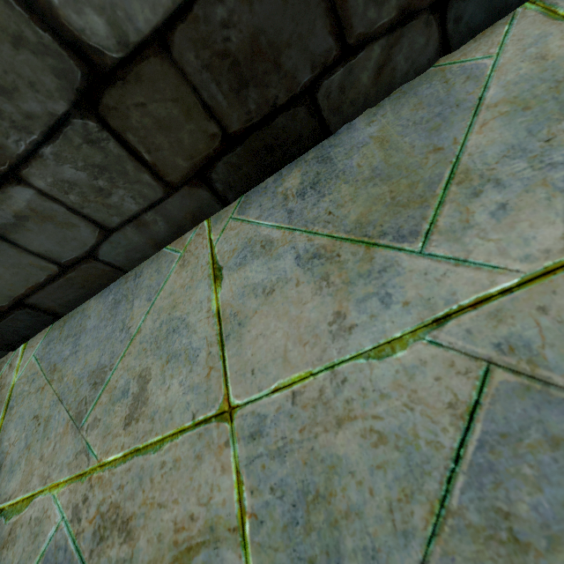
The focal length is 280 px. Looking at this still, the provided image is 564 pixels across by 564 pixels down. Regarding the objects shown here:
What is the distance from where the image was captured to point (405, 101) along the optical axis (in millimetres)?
893

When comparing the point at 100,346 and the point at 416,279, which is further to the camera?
the point at 100,346

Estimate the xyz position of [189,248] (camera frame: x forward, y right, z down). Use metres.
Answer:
(1.11, -0.36, -0.13)

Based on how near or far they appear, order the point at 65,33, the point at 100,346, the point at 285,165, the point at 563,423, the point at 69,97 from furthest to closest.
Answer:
the point at 100,346 > the point at 285,165 > the point at 69,97 > the point at 65,33 > the point at 563,423

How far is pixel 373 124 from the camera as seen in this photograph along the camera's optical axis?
92 cm

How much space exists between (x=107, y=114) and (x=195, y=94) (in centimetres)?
25

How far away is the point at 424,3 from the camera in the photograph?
0.76 m

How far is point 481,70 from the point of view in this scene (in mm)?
805

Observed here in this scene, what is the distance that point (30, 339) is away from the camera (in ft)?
4.69

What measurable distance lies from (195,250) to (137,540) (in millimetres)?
863

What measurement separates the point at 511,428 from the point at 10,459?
164cm

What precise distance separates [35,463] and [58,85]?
123 cm

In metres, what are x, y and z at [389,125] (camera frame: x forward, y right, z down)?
(0.88, 0.34, -0.49)

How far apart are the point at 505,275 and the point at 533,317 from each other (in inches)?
3.7

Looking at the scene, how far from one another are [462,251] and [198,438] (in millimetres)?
801

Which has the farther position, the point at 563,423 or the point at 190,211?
the point at 190,211

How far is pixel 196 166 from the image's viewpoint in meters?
0.95

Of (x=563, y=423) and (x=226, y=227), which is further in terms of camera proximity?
(x=226, y=227)

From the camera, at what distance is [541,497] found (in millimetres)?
433

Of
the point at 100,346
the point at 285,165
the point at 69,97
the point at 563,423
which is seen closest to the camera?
the point at 563,423

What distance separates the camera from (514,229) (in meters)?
0.60

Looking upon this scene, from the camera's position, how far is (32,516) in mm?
921

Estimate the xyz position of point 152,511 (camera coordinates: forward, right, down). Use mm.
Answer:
(728, -333, 593)
